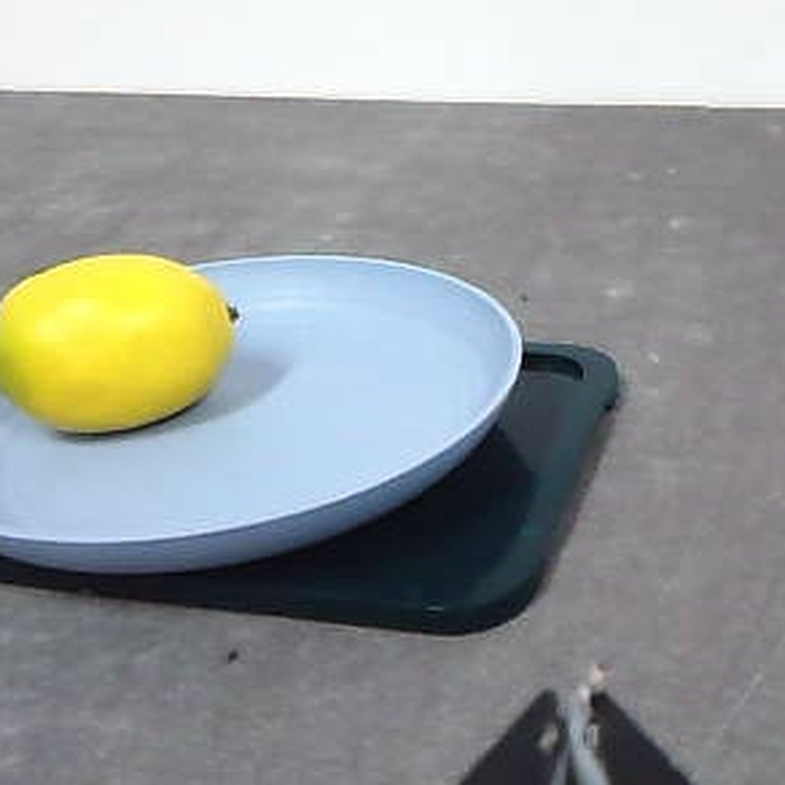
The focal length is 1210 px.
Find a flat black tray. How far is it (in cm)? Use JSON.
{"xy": [469, 552], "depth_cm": 35.6}
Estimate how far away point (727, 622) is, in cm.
33.4
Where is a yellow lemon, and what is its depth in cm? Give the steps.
Location: (114, 340)
Endpoints: (107, 256), (107, 431)
Size in pixels = 431 − 256 = 175 px
Physical size ≈ 5.8 cm
Distance from the camera = focal length × physical size ÷ size in pixels = 1210 × 5.8 ÷ 175 = 40.1 cm
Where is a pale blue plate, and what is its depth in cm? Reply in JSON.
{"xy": [350, 409], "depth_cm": 41.8}
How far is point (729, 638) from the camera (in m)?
0.327
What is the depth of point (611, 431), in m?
0.423
